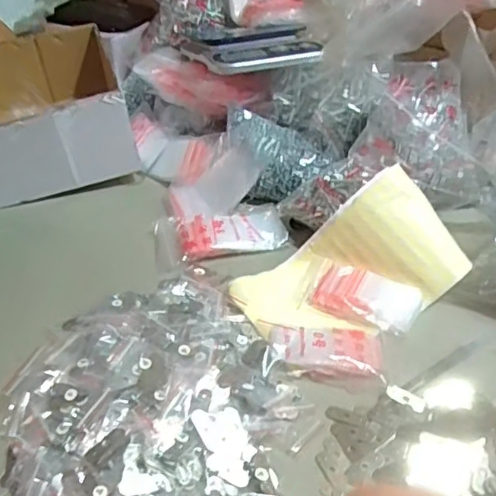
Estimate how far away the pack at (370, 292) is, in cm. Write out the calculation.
Edges: (311, 281), (417, 316)
Physical size ≈ 10.7 cm
Size in the image = √((417 − 311)² + (316 − 281)²) = 112 px
Focal length ≈ 550 px
Depth = focal length × physical size ÷ size in the image = 550 × 10.7 ÷ 112 = 52.5 cm
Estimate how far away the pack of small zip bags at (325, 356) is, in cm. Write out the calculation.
Edges: (270, 343), (382, 348)
Physical size ≈ 9.8 cm
Size in the image = √((382 − 270)² + (348 − 343)²) = 112 px
Depth = focal length × physical size ÷ size in the image = 550 × 9.8 ÷ 112 = 48.1 cm
